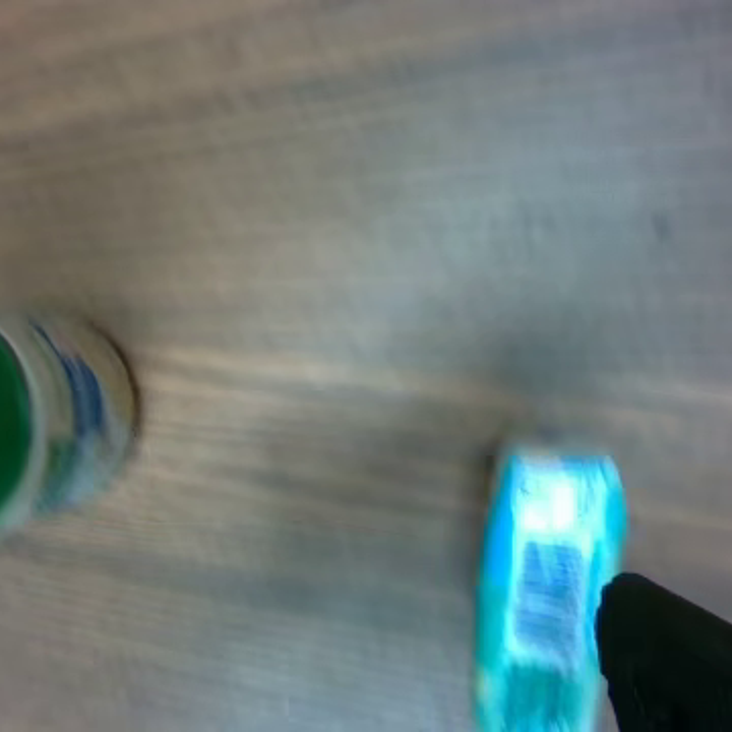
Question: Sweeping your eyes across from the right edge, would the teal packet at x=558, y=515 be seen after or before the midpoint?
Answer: before

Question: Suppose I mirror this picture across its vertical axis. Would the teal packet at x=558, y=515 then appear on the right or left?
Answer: left

